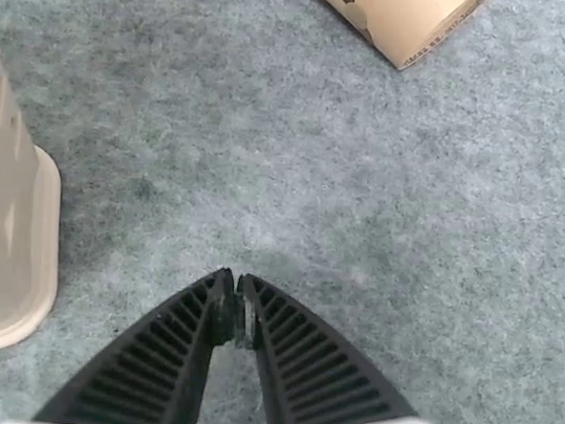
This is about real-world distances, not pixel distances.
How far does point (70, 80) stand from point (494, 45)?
0.685ft

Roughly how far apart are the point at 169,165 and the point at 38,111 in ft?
0.17

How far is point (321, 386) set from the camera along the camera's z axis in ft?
0.30

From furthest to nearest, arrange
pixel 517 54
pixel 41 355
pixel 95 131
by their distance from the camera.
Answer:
pixel 517 54, pixel 95 131, pixel 41 355

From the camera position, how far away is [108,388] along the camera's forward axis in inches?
3.43

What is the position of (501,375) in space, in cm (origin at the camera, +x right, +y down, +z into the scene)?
(8.1, 6.1, 18.3)

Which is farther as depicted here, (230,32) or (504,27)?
(504,27)

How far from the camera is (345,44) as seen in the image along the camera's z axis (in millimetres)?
227

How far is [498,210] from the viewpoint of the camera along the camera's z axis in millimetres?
212

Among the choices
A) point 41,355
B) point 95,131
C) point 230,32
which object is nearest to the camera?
point 41,355

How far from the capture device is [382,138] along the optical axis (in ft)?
0.69

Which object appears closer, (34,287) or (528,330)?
(34,287)

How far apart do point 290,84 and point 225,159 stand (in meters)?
0.05

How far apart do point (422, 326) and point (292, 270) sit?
2.09 inches

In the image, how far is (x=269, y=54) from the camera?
0.701 ft

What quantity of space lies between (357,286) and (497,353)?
58 millimetres

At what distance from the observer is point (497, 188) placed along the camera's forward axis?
216 mm

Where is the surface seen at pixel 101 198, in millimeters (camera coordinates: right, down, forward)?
(-66, -5, 170)

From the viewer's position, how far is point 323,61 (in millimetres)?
220

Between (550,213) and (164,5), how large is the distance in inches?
7.70

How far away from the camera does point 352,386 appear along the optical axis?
0.09 m

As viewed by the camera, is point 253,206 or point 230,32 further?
point 230,32

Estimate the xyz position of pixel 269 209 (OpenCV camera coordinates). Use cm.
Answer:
(-0.5, -0.1, 18.4)
